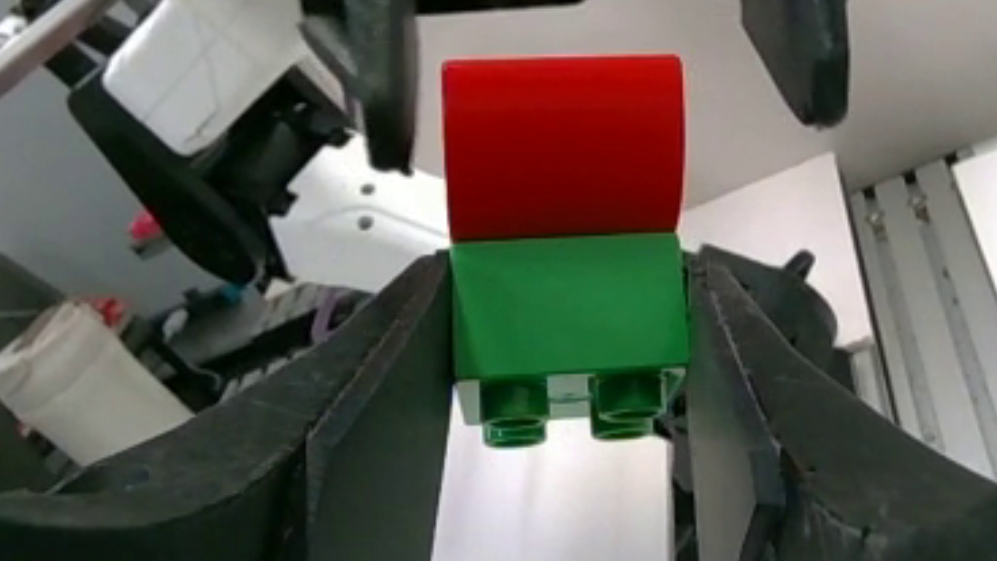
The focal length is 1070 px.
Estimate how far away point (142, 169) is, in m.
0.487
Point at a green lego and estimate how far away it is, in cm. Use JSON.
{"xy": [573, 326], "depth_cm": 13.7}
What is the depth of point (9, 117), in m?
2.482
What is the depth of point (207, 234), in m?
0.506
